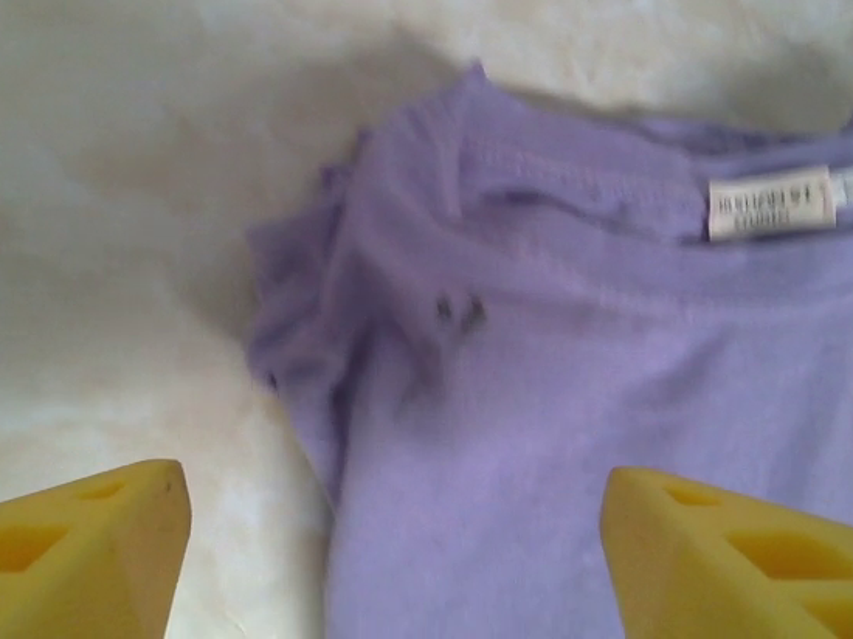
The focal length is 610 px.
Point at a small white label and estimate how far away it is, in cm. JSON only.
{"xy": [770, 202], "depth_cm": 18.3}
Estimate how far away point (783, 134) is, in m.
0.247
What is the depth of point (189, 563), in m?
0.152
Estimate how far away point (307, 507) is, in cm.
16.4
